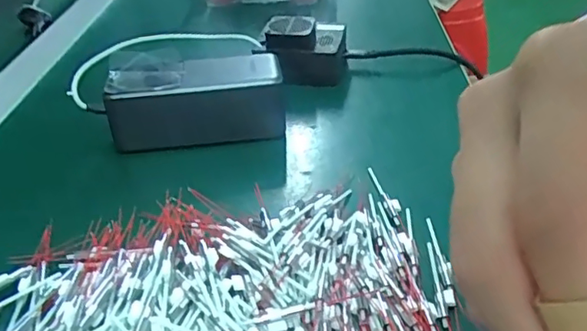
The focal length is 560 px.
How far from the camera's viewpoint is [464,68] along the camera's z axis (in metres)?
0.53

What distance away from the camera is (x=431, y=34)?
124.1 centimetres

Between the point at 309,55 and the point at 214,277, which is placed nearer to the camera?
the point at 214,277

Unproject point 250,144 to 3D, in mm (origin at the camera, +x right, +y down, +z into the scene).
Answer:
(-33, -16, 433)

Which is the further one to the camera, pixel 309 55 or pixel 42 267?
pixel 309 55

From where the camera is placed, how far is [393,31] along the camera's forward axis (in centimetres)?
116.9

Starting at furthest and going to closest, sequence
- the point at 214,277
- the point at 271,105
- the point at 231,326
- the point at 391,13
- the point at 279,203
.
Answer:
the point at 391,13 > the point at 271,105 > the point at 279,203 > the point at 214,277 > the point at 231,326

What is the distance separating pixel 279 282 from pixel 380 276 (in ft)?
0.18

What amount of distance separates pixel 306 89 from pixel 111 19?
0.29 meters

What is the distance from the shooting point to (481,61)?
1.40 m

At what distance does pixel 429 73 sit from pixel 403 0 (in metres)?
0.70

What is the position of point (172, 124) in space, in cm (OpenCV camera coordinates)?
(-8.9, -3.0, 41.4)

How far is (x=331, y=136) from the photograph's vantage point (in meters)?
0.44

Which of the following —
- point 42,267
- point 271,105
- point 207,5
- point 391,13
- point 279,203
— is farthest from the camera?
point 391,13

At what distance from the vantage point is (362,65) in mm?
528

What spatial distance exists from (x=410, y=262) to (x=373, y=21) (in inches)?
33.79

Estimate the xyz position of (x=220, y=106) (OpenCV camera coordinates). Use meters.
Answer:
(-0.054, -0.043, 0.411)

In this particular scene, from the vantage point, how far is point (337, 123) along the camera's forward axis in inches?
17.87

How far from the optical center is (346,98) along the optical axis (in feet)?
1.60

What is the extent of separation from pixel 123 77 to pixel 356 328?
255 mm

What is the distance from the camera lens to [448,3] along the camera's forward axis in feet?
4.27

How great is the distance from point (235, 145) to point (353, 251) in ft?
0.54

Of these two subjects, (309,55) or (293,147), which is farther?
(309,55)
